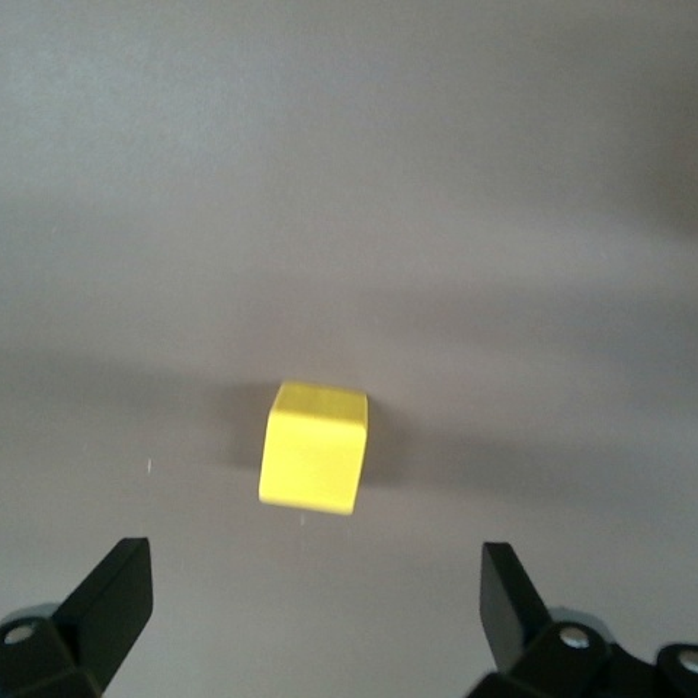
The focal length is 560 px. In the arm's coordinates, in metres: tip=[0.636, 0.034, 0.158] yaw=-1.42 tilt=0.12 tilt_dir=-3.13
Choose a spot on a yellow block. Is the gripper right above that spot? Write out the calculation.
Yellow block: pixel (314, 447)
Going straight down, the gripper lands at: (339, 407)
Offset right in the image ≈ -0.011 m
Offset up in the image ≈ -0.015 m
Image right, in the arm's axes = (cos(yaw), sin(yaw)) = (cos(-1.42), sin(-1.42)) = (0.150, -0.989)
Image up, in the arm's axes = (-sin(yaw), cos(yaw)) = (0.989, 0.150)
Move = offset right × image right + offset up × image up = -0.011 × (0.150, -0.989) + (-0.015) × (0.989, 0.150) = (-0.016, 0.009) m
New position = tip + move = (0.636, 0.034) + (-0.016, 0.009) = (0.620, 0.043) m
Distance to move = √((-0.016)² + 0.009²) = 0.018 m
Lined up (within 0.02 m)? 0.018 < 0.02, so yes
